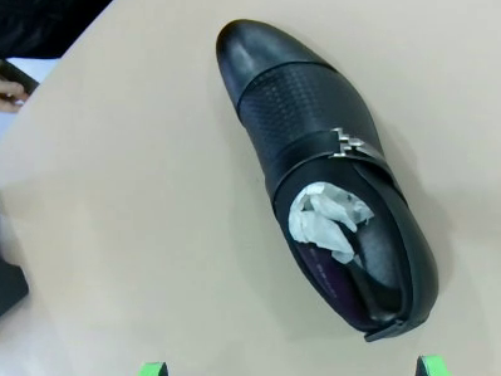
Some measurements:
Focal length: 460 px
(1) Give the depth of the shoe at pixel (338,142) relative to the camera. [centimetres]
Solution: 28.0
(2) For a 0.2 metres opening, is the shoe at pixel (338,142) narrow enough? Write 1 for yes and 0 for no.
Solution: 1
